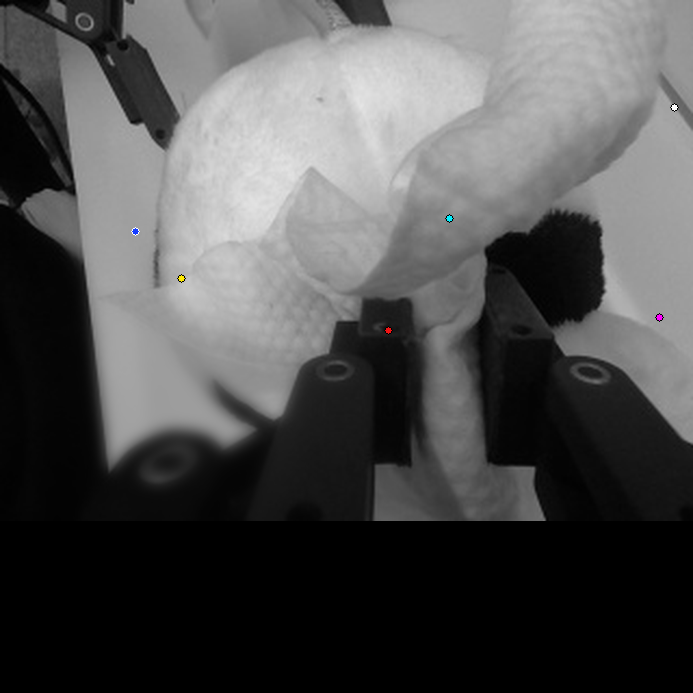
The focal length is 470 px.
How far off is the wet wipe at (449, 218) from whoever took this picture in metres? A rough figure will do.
Approximately 0.07 metres.
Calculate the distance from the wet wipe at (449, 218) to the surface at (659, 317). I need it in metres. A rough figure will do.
Approximately 0.19 metres.
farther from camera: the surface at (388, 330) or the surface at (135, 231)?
The surface at (135, 231).
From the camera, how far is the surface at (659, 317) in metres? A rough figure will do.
Approximately 0.21 metres.
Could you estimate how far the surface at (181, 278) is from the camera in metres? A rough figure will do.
Approximately 0.11 metres.
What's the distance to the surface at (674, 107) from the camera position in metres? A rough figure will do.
Approximately 0.26 metres.
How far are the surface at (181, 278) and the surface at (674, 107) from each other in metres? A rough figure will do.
Approximately 0.28 metres.
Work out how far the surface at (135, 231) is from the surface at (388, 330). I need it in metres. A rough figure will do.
Approximately 0.22 metres.
